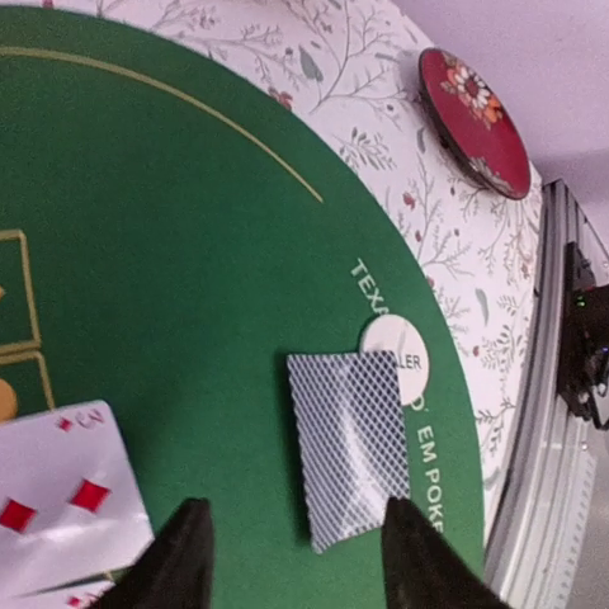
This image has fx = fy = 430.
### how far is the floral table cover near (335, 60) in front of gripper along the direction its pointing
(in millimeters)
About 257 mm along the axis.

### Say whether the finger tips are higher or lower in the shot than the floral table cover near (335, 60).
The finger tips are lower in the shot.

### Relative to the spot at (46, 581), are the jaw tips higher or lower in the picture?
In the picture, the jaw tips appear higher than the spot at (46, 581).

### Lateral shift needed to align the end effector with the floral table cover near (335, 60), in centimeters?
2.6 cm right, roughly.

